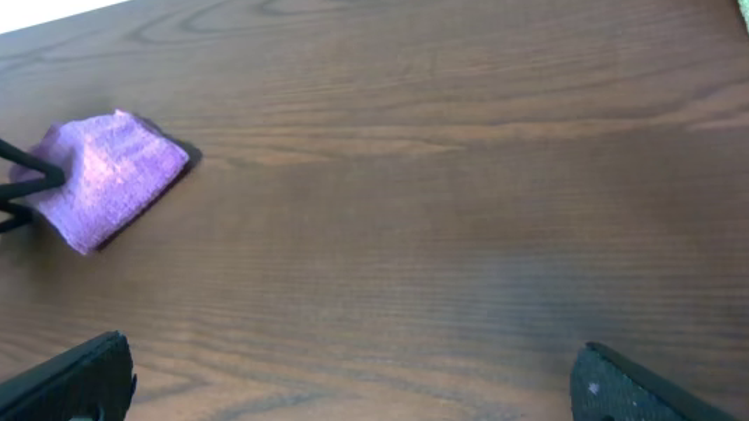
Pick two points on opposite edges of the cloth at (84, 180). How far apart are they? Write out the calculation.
Actual size ≈ 12.5 cm
Edge pixels: (47, 218), (144, 121)
Size in pixels = √((144 − 47)² + (218 − 121)²) = 137 px
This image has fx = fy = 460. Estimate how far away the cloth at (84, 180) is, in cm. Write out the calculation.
Depth = focal length × actual size ÷ size in pixels = 460 × 12.5 ÷ 137 = 42.0 cm
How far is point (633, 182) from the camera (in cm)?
28.3
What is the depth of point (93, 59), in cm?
61.0
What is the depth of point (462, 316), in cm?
27.0
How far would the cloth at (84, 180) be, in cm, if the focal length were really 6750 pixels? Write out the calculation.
Depth = focal length × actual size ÷ size in pixels = 6750 × 12.5 ÷ 137 = 615.9 cm
